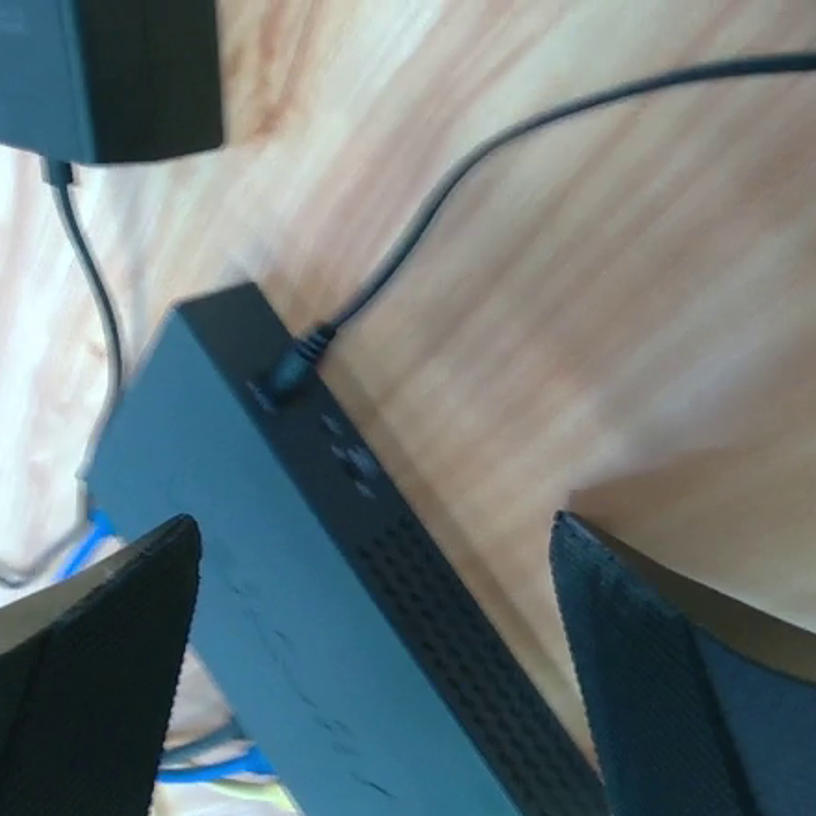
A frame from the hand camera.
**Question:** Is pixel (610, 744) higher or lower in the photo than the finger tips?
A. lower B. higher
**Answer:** A

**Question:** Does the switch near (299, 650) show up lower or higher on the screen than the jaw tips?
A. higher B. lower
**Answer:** B

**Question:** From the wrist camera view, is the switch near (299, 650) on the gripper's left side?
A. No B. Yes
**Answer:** B

